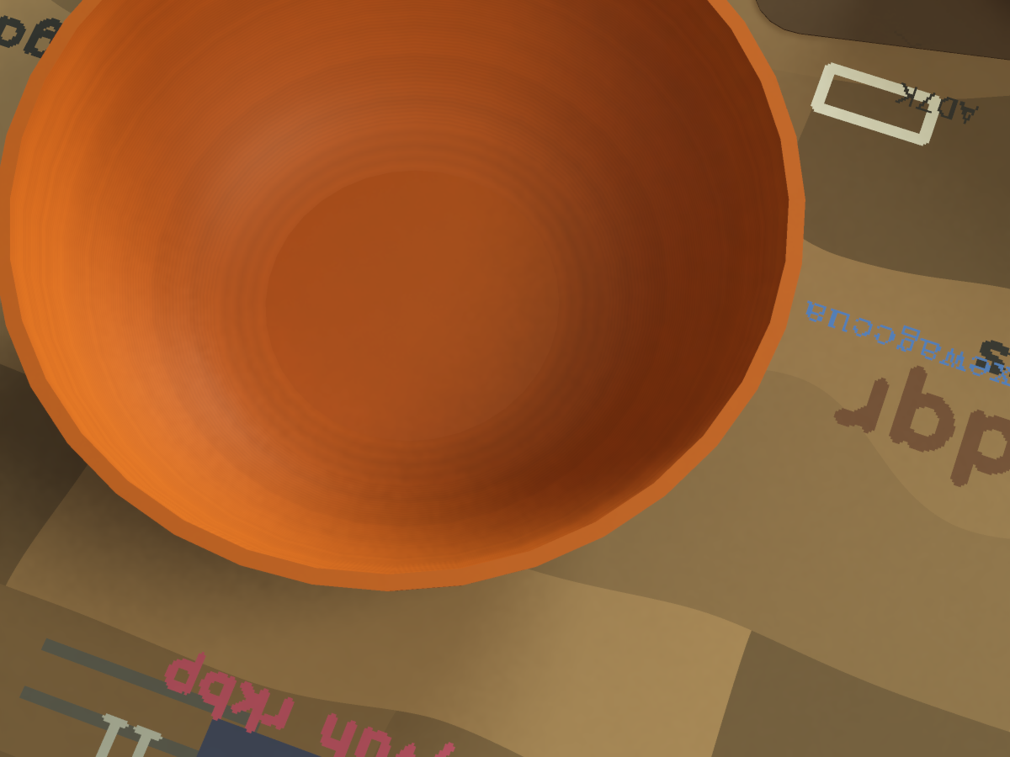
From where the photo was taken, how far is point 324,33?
1.485 ft

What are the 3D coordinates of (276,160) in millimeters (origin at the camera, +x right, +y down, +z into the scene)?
(-47, -45, 457)

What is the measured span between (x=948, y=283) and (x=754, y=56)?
7.2 centimetres

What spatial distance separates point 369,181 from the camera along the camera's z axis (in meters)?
0.46

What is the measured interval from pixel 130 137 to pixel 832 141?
0.480ft

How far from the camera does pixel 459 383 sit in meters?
0.44

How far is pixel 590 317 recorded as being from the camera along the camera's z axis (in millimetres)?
446

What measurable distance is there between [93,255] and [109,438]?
0.04 meters

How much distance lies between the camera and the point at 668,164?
1.444ft

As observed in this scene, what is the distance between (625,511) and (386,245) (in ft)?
0.33

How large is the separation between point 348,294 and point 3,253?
0.252ft

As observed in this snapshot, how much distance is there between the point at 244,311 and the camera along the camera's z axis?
1.468ft

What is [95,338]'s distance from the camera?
1.379ft

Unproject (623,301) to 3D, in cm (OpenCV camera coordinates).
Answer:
(2.4, -1.5, 44.4)

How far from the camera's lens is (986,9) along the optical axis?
47.6cm

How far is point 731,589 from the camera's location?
430mm

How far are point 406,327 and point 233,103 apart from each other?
58mm

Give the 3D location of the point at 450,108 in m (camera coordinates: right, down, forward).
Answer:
(-0.011, -0.056, 0.460)
